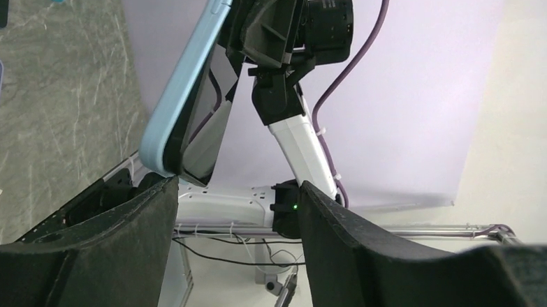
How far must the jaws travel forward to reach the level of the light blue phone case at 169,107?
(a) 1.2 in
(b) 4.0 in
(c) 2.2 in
a
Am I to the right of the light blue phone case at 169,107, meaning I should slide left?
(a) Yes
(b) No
a
